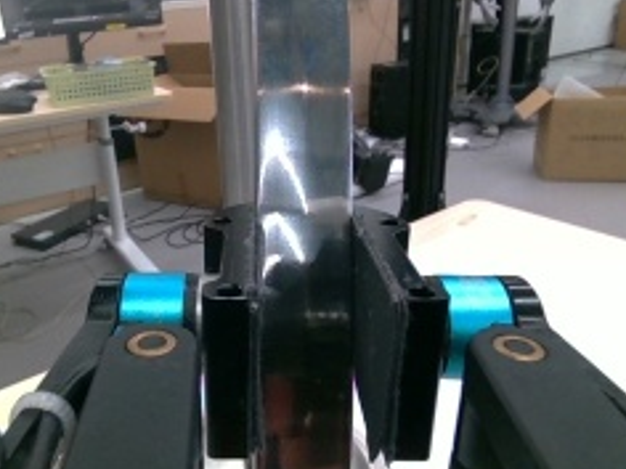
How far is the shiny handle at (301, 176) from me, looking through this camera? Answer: It's roughly 9.6 centimetres from the lens.
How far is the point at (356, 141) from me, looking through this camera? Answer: It's roughly 267.4 centimetres from the lens.
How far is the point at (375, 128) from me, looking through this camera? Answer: It's roughly 332.9 centimetres from the lens.
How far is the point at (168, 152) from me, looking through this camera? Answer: It's roughly 238.2 centimetres from the lens.
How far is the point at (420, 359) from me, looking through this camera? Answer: It's roughly 8.0 centimetres from the lens.
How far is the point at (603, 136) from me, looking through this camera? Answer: It's roughly 256.5 centimetres from the lens.
